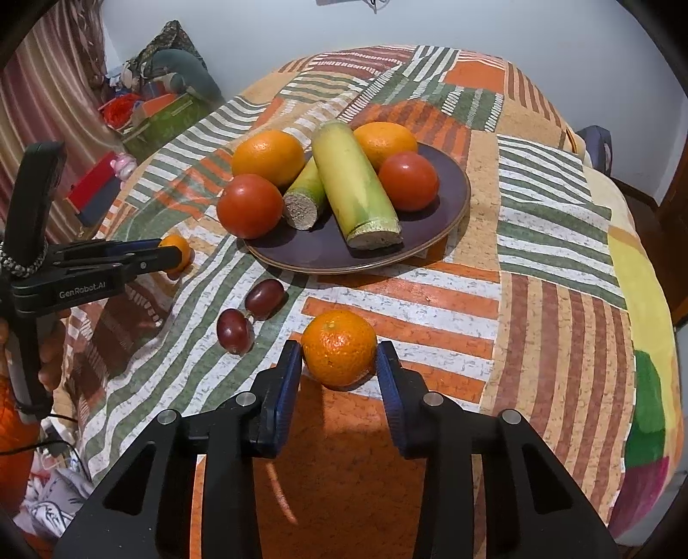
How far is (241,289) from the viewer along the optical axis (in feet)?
0.58

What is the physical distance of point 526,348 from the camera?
12.0 centimetres

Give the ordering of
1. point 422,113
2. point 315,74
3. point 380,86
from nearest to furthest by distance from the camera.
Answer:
point 422,113 < point 380,86 < point 315,74

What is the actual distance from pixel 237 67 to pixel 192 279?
5.041 ft

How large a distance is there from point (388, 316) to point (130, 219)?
0.32m

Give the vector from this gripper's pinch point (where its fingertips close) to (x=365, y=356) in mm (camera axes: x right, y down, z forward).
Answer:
(12, -5, -16)

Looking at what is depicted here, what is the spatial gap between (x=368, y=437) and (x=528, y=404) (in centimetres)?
8.8

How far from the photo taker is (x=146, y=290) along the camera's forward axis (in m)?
0.19

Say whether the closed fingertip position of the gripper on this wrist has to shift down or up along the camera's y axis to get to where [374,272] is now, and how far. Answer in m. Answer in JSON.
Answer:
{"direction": "up", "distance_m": 0.044}

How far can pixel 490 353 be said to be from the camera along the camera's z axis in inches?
4.89

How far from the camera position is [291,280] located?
0.18 metres

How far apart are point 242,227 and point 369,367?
0.12 metres

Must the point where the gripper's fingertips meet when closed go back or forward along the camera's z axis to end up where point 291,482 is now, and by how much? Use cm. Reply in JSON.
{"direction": "back", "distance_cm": 3.4}

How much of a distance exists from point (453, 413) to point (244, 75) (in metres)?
1.68

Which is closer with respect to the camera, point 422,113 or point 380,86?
point 422,113

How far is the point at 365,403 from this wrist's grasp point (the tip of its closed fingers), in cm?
2.7

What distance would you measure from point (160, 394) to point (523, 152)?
39.8cm

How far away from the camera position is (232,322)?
0.477ft

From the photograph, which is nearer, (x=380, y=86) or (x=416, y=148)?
(x=416, y=148)

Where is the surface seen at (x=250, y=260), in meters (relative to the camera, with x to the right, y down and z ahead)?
(-0.065, -0.019, 0.194)

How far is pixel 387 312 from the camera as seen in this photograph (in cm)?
14.9

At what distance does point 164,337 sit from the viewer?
0.17 m

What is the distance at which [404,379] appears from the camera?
8.9 cm

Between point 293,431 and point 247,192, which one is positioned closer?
point 293,431

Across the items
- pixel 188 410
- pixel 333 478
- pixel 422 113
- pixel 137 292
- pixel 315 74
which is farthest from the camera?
pixel 315 74

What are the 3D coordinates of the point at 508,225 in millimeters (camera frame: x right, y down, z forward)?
(138, -47, 178)

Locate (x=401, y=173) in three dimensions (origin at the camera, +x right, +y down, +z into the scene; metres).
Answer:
(0.044, -0.075, 0.164)
